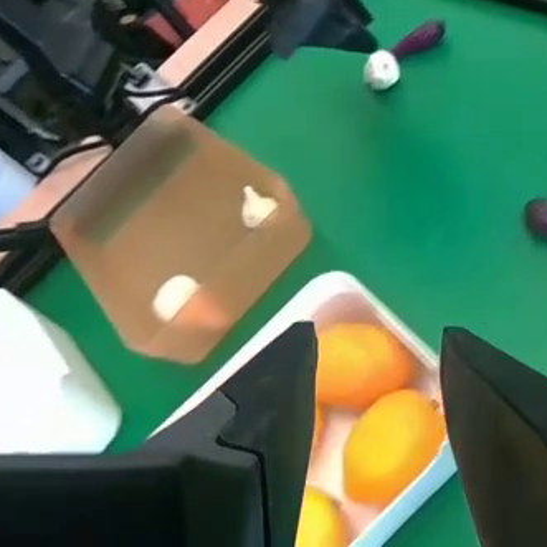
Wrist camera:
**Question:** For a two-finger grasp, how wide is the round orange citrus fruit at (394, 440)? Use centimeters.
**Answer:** 4.7

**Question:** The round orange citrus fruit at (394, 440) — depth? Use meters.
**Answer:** 0.313

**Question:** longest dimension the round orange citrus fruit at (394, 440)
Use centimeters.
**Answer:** 7.5

